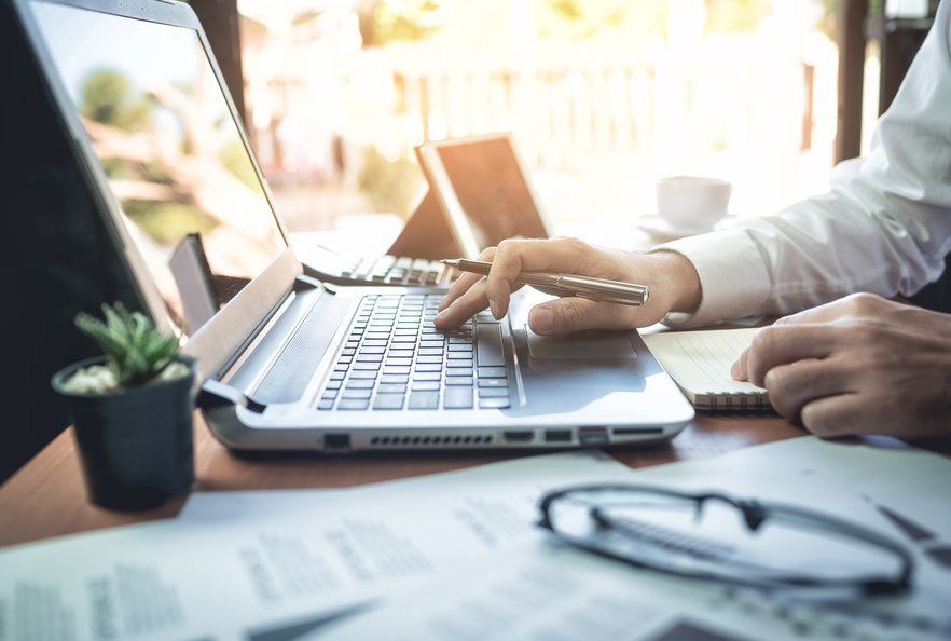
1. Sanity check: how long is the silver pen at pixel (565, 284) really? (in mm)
124
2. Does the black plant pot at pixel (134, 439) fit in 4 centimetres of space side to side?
No
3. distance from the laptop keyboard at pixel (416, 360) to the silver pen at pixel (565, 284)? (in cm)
11.1
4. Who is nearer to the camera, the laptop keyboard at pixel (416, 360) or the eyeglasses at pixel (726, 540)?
eyeglasses
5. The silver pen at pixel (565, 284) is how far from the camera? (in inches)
27.0
